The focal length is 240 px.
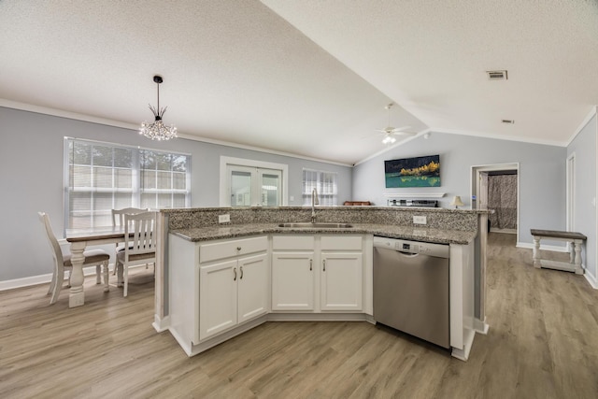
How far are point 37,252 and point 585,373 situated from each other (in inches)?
232

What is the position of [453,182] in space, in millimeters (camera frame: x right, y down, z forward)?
(4450, -484, 6922)

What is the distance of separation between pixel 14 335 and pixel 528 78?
5635 millimetres

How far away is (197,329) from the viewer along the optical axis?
1.79 meters

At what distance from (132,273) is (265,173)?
11.8ft

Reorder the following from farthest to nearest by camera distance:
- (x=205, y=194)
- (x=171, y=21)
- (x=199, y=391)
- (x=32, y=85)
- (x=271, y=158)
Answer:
(x=271, y=158)
(x=205, y=194)
(x=32, y=85)
(x=171, y=21)
(x=199, y=391)

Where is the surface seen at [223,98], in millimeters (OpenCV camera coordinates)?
(-1172, -1573, 3748)

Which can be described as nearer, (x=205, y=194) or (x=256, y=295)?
(x=256, y=295)

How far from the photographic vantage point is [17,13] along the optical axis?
2055mm

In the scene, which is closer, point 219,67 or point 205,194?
point 219,67

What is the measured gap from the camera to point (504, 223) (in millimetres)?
8477

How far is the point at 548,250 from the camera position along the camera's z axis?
526 centimetres

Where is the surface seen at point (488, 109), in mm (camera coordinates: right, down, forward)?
(3236, -1534, 4113)

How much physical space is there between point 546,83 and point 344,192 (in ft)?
21.0

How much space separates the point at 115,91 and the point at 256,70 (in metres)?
1.89

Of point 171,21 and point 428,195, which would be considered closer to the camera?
point 171,21

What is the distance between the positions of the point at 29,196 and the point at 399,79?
5.47 meters

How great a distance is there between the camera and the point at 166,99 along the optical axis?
3.56 m

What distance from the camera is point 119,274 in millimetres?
3297

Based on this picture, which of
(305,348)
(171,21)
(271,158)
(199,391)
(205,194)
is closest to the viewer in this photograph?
(199,391)

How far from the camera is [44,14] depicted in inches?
82.3

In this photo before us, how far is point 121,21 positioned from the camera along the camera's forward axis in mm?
2221

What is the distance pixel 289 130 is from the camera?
5.29m
